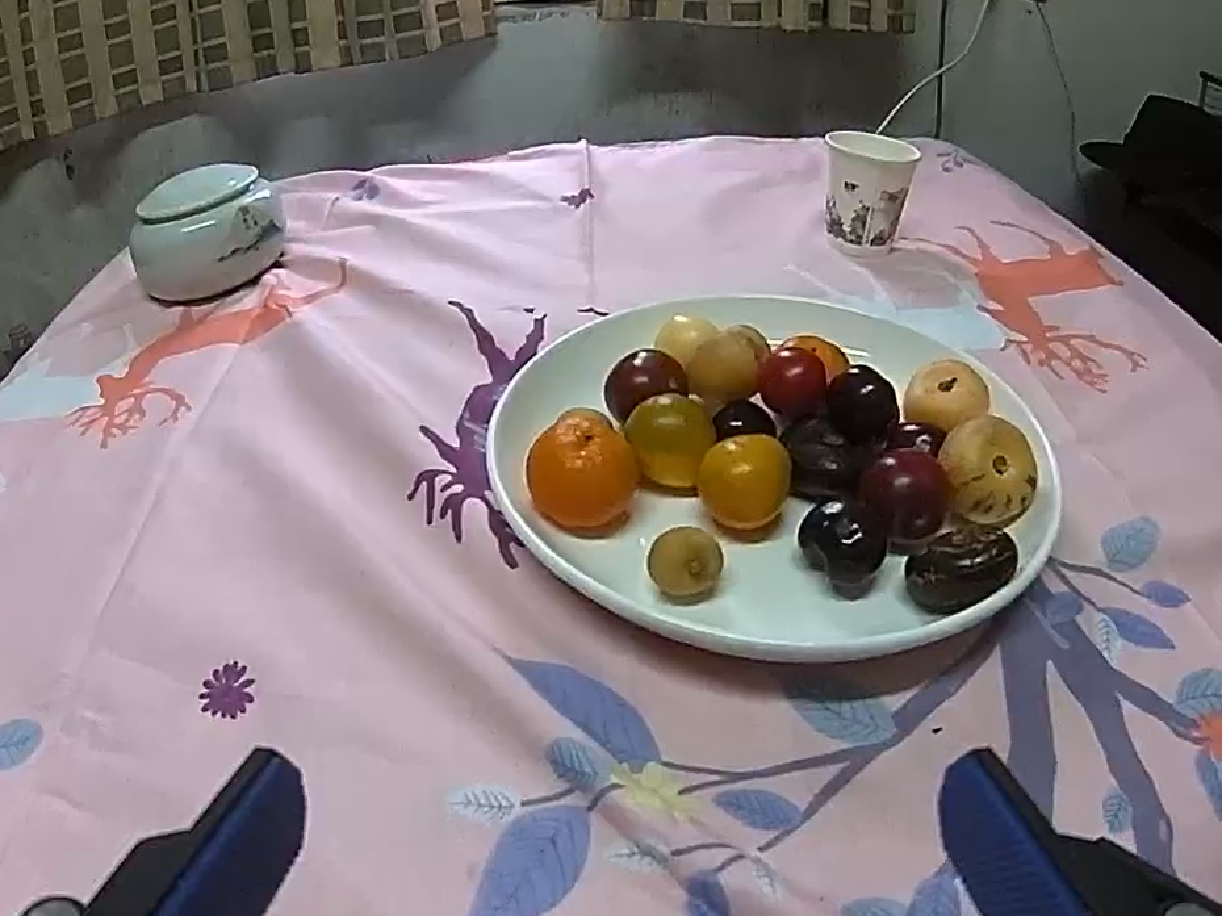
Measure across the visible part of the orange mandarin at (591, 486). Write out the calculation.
True size ≈ 5.0 cm
Endpoints: (545, 429), (621, 524)
Size in pixels = √((621 - 545)² + (524 - 429)²) = 122 px
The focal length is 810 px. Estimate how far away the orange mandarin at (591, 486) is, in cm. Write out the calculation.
Depth = focal length · true size / size in pixels = 810 · 5.0 / 122 = 33.2 cm
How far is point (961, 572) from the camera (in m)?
0.28
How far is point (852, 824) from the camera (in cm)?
24.2
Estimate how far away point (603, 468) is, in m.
0.32
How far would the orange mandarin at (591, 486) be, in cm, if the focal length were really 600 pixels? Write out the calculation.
Depth = focal length · true size / size in pixels = 600 · 5.0 / 122 = 24.6 cm
